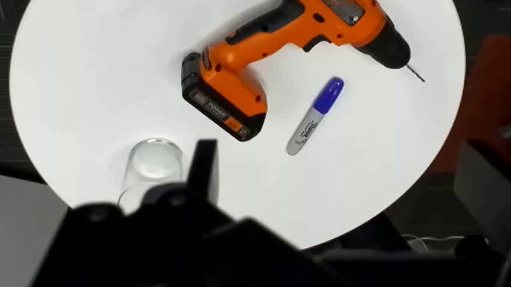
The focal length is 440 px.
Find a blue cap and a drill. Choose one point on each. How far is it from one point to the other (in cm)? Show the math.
Blue cap: at (328, 94), depth ≈ 57.0 cm
Drill: at (328, 11), depth ≈ 47.0 cm
Gap across the image ≈ 8.7 cm
Depth gap = 57.0 - 47.0 = 10.0 cm
Total distance = √(gap across the image² + depth gap²) = √(8.7² + 10.0²) = 13.3 cm
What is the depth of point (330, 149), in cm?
64.7
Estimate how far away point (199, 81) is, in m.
0.485
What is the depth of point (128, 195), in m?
0.549
